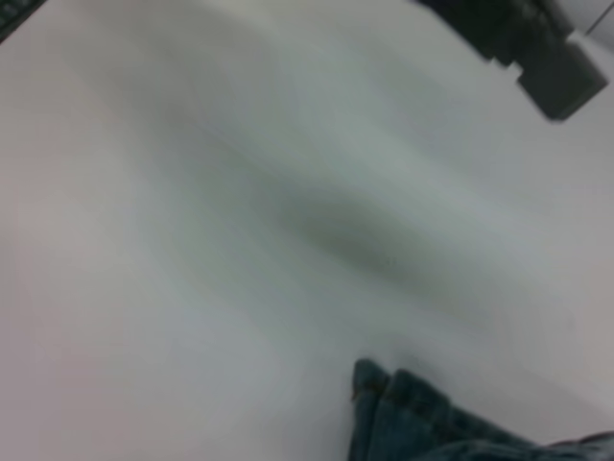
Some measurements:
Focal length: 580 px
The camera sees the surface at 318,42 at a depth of 413 mm.
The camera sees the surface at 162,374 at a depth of 249 mm.
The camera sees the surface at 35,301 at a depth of 247 mm.
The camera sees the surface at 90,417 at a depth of 228 mm.
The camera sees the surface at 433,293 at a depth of 324 mm.
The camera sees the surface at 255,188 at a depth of 321 mm.
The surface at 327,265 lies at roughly 309 mm from the camera.
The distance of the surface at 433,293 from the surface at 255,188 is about 115 mm.
